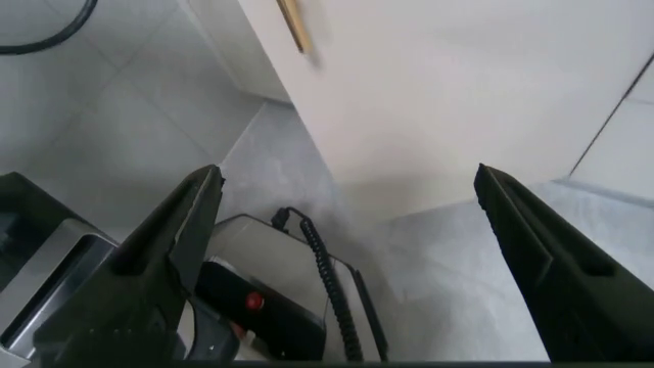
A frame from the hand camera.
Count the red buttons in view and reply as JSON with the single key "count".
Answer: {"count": 1}
How far is the grey floor @ [153, 112] from me, looking through this camera? Roughly is fine.
Answer: Approximately 805 millimeters.
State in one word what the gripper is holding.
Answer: Nothing
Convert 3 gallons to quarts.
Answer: 12 quarts
distance from camera to the spot at pixel [478, 337]? Roughly is fine.
Answer: Approximately 596 millimeters.
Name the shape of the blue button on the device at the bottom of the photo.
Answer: The button is red, and round.
